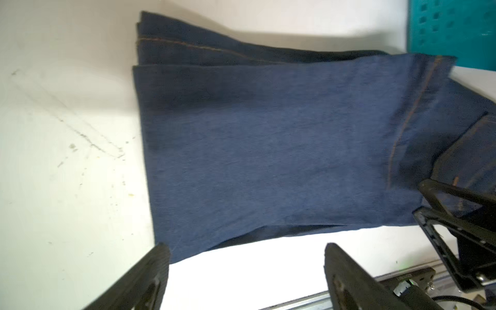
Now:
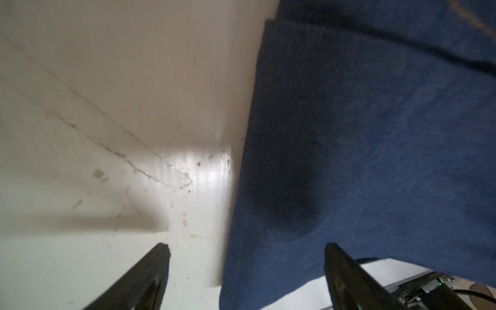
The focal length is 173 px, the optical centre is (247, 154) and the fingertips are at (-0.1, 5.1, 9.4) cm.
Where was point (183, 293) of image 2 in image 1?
[131, 249]
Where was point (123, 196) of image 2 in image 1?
[85, 161]
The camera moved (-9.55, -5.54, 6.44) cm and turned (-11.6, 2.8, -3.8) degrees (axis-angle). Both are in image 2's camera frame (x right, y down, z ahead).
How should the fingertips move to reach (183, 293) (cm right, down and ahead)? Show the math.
Same point in image 1: (131, 249)
Lens distortion: small
With the camera's turn undone = (131, 249) rotated by (11.6, -2.8, 3.8) degrees = (124, 202)
Shift in y = 202 - 293 = -91 px
Pixels from centre = 202 - 154 = 48 px
Depth = (focal length · move down - pixels from centre · move ahead) / shift = (173 · (-5.54) - 48 · 6.44) / (-91) = (-958.42 - 309.12) / (-91) = -1267.54 / (-91) = 13.9 cm
Right of the camera ≈ -5.2 cm
Down from the camera ≈ 10.4 cm
From the fingertips = (right, down, depth) - fingertips = (-5.2, 10.4, 13.9) - (-0.1, 5.1, 9.4) = (-5.1, 5.3, 4.5) cm
Between the fingers? no
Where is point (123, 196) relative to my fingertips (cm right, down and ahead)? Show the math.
Same point in image 1: (85, 161)
Lens distortion: small
With the camera's turn undone = (85, 161) rotated by (11.6, -2.8, 3.8) degrees = (66, 113)
Shift in y = 113 - 196 = -83 px
Pixels from centre = 113 - 154 = -41 px
Depth = (focal length · move down - pixels from centre · move ahead) / shift = (173 · (-5.54) - (-41) · 6.44) / (-83) = (-958.42 - (-264.04)) / (-83) = -694.38 / (-83) = 8.4 cm
Right of the camera = (x - centre x) · depth / focal length = (123 - 247) · 8.4 / 173 = -6.0 cm
Down from the camera = (y - centre y) · depth / focal length = (196 - 154) · 8.4 / 173 = 2.0 cm
From the fingertips = (right, down, depth) - fingertips = (-6.0, 2.0, 8.4) - (-0.1, 5.1, 9.4) = (-5.9, -3.1, -1.0) cm
Between the fingers? no
